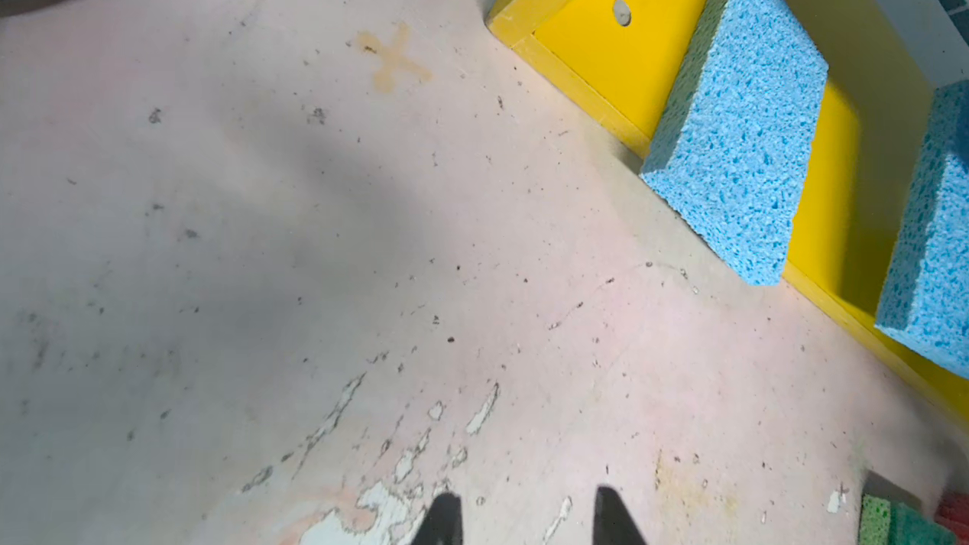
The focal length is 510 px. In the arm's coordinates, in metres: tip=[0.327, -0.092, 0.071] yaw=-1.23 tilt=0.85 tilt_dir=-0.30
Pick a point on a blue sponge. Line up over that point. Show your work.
Blue sponge: at (737, 126)
Where the gripper would land: (390, 444)
Offset right in the picture ≈ 0.133 m
Offset up in the picture ≈ 0.105 m
Picture right, in the arm's axes = (cos(yaw), sin(yaw)) = (cos(-1.23), sin(-1.23)) = (0.334, -0.942)
Picture up, in the arm's axes = (-sin(yaw), cos(yaw)) = (0.942, 0.334)
Move = offset right × picture right + offset up × picture up = 0.133 × (0.334, -0.942) + 0.105 × (0.942, 0.334) = (0.143, -0.090) m
New position = tip + move = (0.327, -0.092) + (0.143, -0.090) = (0.470, -0.182) m
Distance to move = √(0.143² + (-0.090)²) = 0.169 m
Lined up already (within 0.02 m)? 0.169 ≥ 0.02, so no
